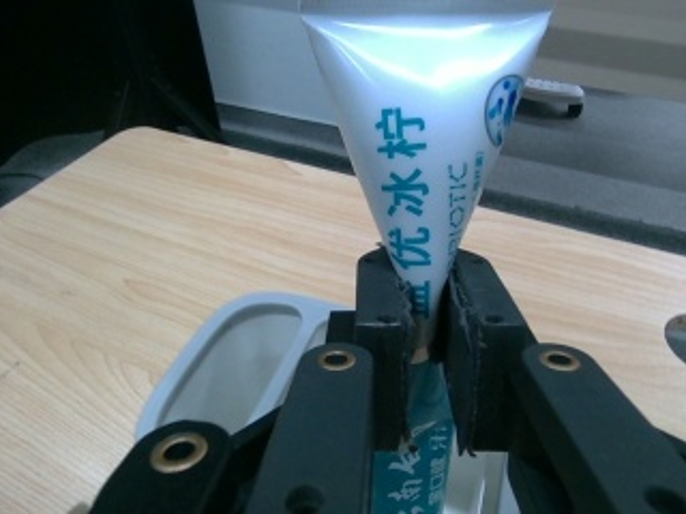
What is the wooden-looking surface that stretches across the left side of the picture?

It is a table top with a light wood grain.

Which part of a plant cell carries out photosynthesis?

The chloroplast.

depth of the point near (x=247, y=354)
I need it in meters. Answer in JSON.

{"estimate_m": 0.189}

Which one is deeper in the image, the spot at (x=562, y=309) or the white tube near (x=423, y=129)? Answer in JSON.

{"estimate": "spot at (x=562, y=309)"}

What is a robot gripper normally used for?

Grasping and holding objects.

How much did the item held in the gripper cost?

Can't tell from the photo.

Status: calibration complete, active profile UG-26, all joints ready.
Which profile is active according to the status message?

The active profile is UG-26.

